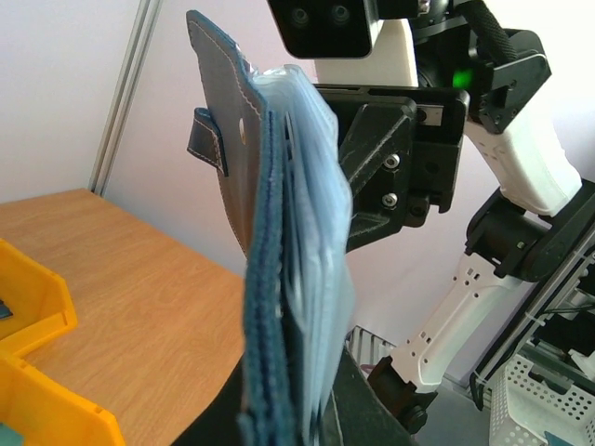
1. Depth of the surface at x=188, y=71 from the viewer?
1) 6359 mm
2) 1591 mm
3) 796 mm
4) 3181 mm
3
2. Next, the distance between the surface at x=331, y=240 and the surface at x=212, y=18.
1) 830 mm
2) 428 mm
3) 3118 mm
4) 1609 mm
1
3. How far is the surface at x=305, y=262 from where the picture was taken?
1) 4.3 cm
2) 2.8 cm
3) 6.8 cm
3
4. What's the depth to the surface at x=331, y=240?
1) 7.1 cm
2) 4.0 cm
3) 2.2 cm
1
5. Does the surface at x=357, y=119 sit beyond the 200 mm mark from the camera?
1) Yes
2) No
2
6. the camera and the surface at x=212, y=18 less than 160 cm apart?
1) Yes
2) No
1
